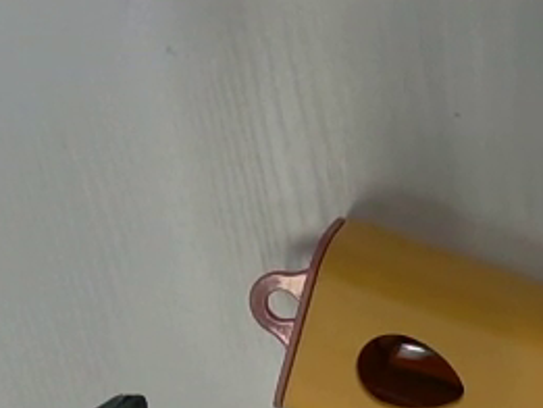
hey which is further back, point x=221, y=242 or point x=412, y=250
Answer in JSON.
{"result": "point x=221, y=242"}
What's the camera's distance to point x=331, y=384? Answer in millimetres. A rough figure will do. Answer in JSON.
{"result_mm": 200}
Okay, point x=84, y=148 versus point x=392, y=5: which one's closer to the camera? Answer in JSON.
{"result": "point x=392, y=5"}
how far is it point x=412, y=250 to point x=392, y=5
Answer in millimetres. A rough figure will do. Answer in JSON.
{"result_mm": 58}
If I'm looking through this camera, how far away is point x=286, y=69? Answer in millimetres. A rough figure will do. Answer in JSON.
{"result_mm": 211}
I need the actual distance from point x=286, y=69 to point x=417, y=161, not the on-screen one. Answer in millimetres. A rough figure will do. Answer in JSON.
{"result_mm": 40}
